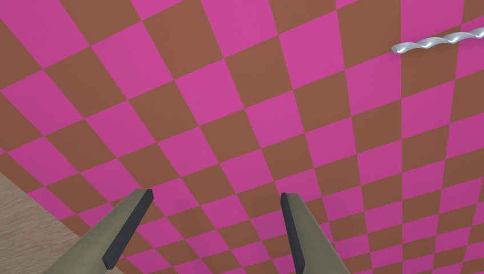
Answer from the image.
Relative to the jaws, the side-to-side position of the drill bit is 9.0 centimetres to the right.
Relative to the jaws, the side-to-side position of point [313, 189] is 5.4 centimetres to the right.
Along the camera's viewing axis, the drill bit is 7.8 centimetres out.
